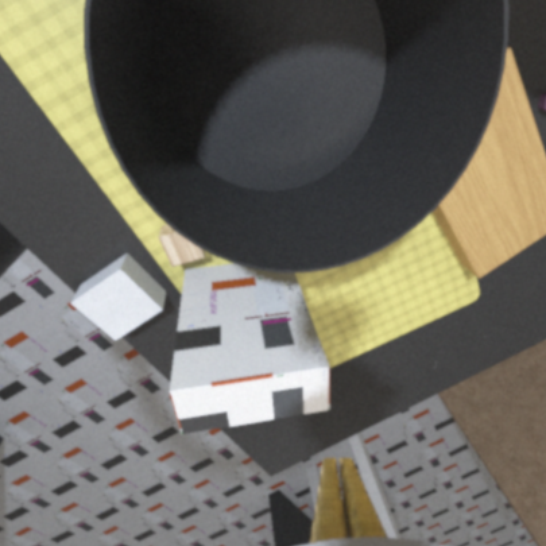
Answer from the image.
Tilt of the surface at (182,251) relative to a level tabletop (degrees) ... 0 deg
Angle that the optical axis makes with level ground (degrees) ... 60 deg
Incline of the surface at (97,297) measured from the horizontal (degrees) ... 0 deg
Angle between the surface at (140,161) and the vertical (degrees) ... 1 deg
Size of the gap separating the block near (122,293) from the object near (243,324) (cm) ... 2 cm
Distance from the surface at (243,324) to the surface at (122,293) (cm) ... 10 cm
